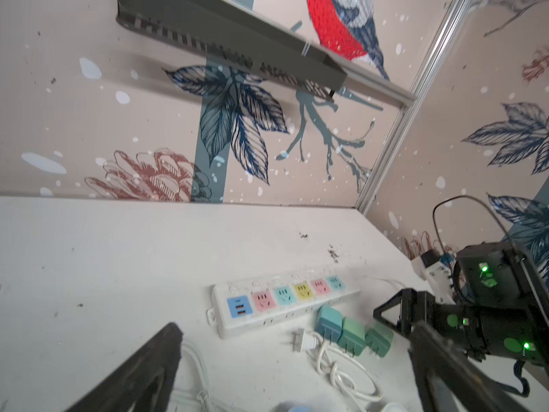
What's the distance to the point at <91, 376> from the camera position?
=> 28.9 centimetres
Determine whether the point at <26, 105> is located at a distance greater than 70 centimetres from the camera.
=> no
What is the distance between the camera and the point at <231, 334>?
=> 35.6 centimetres
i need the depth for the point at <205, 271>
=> 45.3 centimetres
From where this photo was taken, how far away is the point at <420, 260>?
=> 38.3 centimetres
